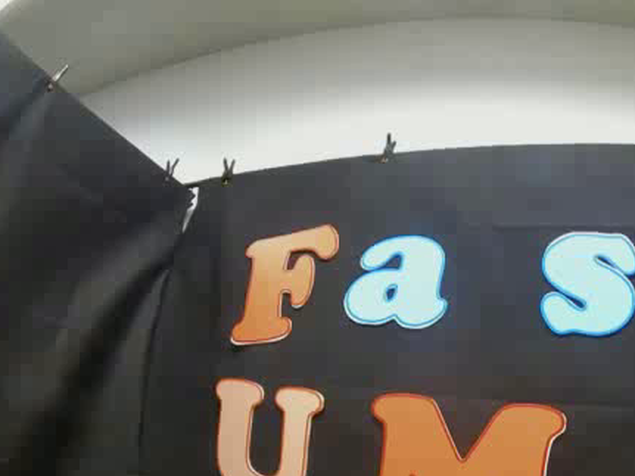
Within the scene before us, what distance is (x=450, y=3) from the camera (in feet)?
6.476

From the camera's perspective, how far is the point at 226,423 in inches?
42.09

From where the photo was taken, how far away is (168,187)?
1.593m

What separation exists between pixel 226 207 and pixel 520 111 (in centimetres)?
107.8

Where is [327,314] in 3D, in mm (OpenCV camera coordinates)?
(21, 194, 1072)

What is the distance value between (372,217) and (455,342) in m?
0.431

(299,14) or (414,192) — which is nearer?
(414,192)

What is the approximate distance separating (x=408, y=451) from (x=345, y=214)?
67.1 centimetres

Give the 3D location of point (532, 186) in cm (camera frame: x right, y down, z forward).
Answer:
(46.3, -14.6, 99.7)

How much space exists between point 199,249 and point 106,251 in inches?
11.50

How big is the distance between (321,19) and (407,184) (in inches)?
62.09

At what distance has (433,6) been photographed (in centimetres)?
201.5

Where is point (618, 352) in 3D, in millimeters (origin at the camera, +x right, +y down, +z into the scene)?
(522, 220, 705)

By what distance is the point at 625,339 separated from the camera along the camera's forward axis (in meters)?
0.711

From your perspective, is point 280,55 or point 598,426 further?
point 280,55

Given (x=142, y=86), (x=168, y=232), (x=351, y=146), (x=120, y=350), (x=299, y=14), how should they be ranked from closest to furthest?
1. (x=120, y=350)
2. (x=168, y=232)
3. (x=351, y=146)
4. (x=299, y=14)
5. (x=142, y=86)

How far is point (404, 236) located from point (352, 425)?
0.488 m

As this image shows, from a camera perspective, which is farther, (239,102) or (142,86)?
(142,86)

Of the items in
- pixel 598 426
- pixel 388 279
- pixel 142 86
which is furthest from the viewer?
pixel 142 86

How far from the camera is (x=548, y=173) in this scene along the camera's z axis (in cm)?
99.8

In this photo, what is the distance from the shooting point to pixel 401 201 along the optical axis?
1.154m

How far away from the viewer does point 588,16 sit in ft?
5.821

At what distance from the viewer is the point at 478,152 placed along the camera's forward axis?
1.137 metres
